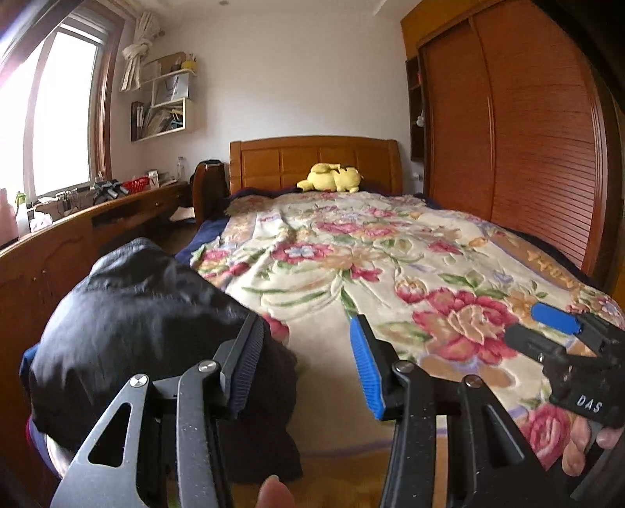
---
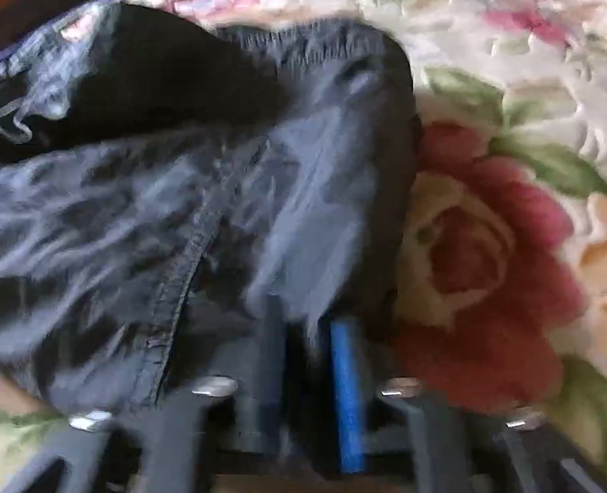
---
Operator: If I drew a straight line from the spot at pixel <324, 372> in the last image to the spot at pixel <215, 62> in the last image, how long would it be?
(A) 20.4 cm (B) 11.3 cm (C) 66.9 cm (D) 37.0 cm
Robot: (A)
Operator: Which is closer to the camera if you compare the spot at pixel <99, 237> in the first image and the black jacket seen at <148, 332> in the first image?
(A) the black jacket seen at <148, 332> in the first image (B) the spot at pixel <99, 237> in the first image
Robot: (A)
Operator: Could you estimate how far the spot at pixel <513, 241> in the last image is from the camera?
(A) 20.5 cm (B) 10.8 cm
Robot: (A)
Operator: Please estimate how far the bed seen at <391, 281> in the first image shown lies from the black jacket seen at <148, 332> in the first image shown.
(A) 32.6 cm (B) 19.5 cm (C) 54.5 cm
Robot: (C)
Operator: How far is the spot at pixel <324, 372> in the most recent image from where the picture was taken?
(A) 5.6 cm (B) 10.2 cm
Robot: (B)
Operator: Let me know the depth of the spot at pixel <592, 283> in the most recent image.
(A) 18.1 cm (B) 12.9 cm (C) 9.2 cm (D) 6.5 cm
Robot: (A)
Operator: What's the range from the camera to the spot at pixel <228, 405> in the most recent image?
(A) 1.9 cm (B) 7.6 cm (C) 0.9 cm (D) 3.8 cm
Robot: (B)
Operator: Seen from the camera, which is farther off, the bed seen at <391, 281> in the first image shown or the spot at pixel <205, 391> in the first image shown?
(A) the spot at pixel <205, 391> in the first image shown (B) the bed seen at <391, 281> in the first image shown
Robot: (B)
